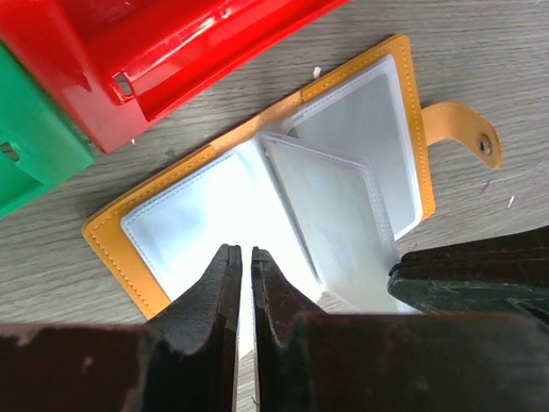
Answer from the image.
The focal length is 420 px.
Depth estimate for pixel (57, 148), please.
1. 6.9 in 2. 2.0 in 3. 3.8 in
-> 3.
Depth estimate for pixel (168, 23), please.
1. 4.0 in 2. 11.8 in 3. 8.2 in 4. 5.7 in
-> 1.
Depth estimate for pixel (520, 206), please.
1. 20.8 in 2. 11.5 in 3. 37.5 in
-> 2.
